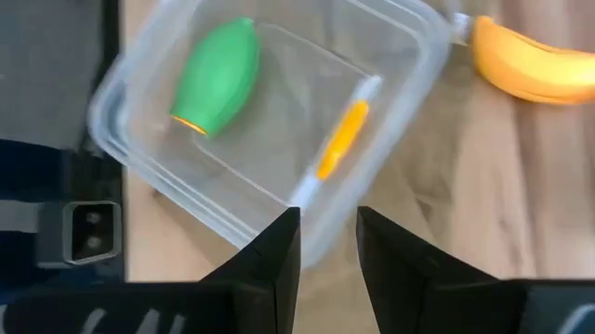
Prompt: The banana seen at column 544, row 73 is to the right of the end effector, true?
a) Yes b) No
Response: a

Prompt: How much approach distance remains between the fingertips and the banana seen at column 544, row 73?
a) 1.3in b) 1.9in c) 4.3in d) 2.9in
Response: c

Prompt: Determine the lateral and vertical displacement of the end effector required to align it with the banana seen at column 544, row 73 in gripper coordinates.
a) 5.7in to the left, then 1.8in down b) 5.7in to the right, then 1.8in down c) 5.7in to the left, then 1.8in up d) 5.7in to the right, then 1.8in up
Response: d

